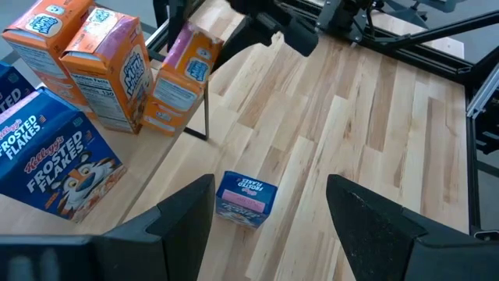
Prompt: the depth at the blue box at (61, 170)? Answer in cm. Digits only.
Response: 20.2

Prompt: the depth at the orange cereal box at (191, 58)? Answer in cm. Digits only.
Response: 24.3

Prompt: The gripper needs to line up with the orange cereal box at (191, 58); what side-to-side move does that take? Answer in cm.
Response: 6.8 left

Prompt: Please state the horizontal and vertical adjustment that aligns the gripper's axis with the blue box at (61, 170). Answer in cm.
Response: 16.4 left; 3.5 down

